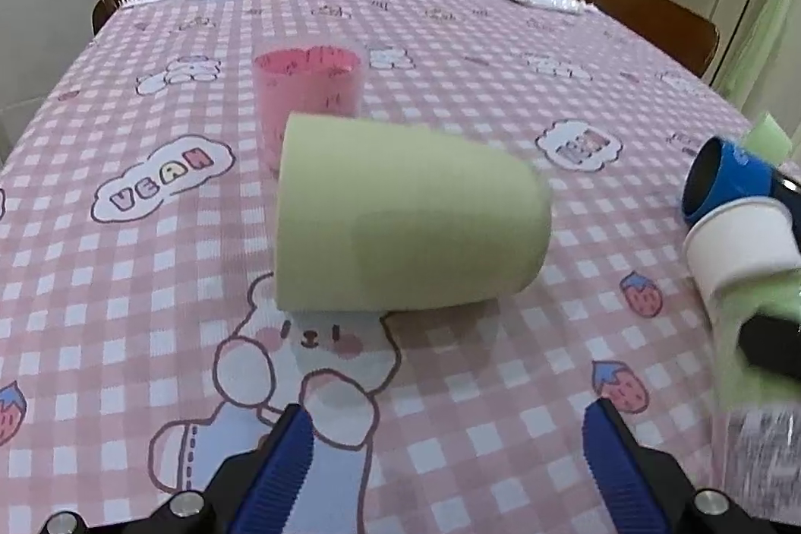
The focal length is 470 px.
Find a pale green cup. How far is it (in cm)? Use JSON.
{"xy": [389, 216], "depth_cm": 15.4}
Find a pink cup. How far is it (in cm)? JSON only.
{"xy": [321, 79], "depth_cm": 21.1}
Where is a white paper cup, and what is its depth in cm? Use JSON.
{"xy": [747, 237], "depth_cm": 20.4}
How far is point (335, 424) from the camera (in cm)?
16.7
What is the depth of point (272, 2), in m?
0.480
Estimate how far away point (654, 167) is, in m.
0.351
